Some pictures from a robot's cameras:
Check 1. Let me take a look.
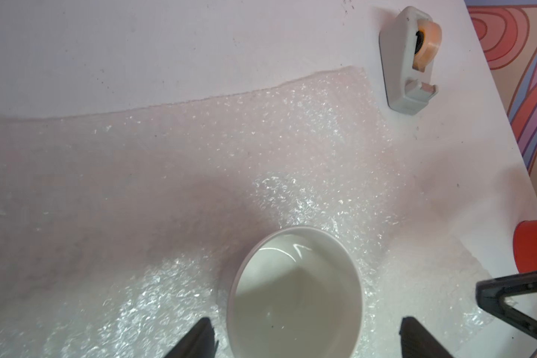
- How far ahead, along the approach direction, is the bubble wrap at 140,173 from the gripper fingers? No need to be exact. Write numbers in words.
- twelve centimetres
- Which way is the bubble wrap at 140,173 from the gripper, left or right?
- left
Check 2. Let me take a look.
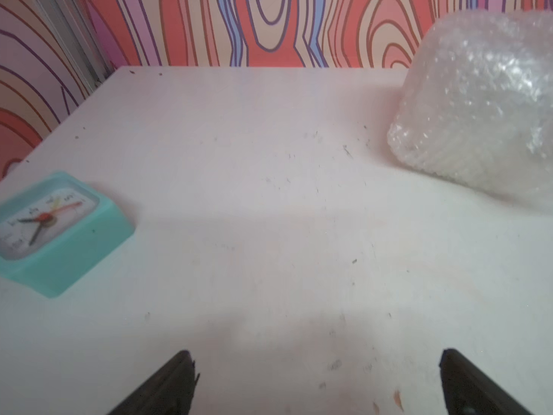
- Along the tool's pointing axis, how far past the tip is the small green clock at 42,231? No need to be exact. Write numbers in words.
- seven centimetres
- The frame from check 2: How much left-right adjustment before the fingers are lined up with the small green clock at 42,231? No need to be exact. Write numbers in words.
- seventeen centimetres to the left
